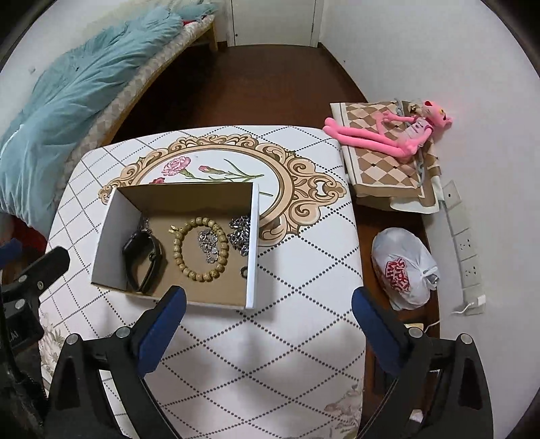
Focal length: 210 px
Question: Tell me how far it is between the spot at pixel (202, 74) and the spot at pixel (142, 112). [cm] Answer in a sentence.
Answer: Between the spot at pixel (202, 74) and the spot at pixel (142, 112), the distance is 56 cm.

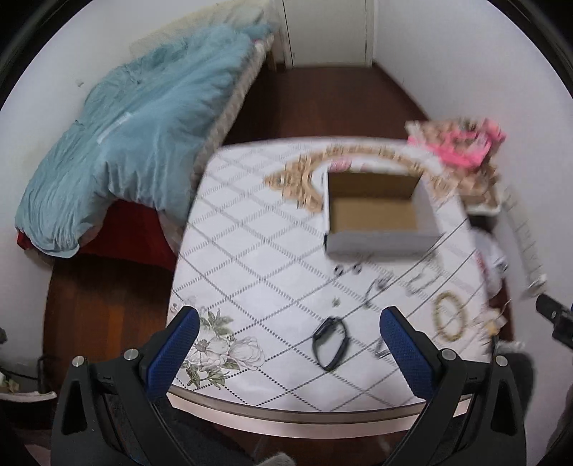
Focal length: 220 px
Question: Tell me how far it is between the spot at pixel (323, 280) and the spot at pixel (169, 80). [cm] Answer in a sentence.
Answer: Between the spot at pixel (323, 280) and the spot at pixel (169, 80), the distance is 96 cm.

